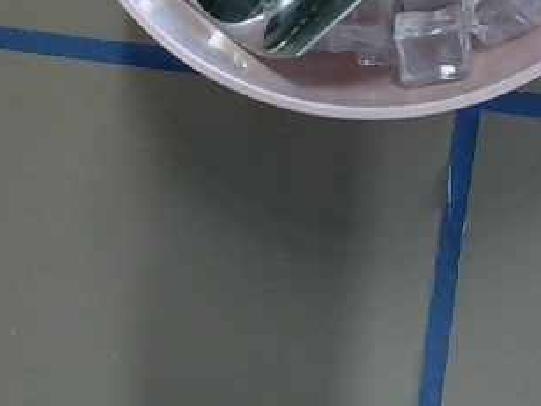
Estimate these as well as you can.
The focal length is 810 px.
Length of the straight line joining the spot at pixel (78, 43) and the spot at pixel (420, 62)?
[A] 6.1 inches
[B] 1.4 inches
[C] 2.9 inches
A
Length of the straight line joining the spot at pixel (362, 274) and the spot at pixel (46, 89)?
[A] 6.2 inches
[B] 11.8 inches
A
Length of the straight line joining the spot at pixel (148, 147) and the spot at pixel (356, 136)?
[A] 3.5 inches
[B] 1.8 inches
A
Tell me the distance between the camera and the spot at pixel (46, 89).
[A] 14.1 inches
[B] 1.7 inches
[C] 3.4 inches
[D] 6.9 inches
A
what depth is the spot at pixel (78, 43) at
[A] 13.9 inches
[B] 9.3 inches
A
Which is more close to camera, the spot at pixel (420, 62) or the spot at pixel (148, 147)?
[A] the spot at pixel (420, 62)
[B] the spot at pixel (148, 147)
A
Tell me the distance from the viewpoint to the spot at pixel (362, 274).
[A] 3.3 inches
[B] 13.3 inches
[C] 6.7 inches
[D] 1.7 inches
B
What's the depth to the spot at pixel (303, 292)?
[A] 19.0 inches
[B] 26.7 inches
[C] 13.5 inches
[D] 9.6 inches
C
